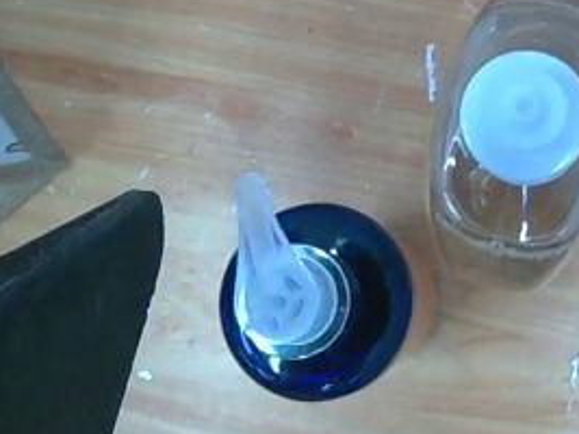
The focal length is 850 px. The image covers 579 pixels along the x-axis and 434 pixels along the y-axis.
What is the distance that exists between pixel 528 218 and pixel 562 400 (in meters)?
0.184

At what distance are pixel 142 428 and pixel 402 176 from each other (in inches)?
6.39

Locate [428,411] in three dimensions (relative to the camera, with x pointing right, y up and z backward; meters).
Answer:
(0.061, -0.083, -0.372)

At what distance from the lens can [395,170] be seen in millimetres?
374

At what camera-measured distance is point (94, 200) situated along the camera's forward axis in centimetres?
41.4

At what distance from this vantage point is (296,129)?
386mm

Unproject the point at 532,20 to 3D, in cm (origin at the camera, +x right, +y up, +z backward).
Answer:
(6.0, 4.9, -20.1)

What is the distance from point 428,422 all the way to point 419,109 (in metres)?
0.135

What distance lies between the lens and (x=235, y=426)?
1.300 feet

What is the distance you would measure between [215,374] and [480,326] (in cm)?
12.0

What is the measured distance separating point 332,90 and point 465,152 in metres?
0.191

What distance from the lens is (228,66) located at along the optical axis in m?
0.394

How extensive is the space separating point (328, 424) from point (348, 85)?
0.149m

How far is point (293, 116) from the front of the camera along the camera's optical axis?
0.386 metres

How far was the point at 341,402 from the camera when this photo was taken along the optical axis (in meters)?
0.383

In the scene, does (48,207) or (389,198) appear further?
(48,207)

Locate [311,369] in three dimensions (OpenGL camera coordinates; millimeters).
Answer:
(7, -40, -234)

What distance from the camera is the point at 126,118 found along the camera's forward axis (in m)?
0.409

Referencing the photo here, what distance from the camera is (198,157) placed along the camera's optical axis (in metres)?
0.399

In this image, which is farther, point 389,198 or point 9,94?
point 9,94
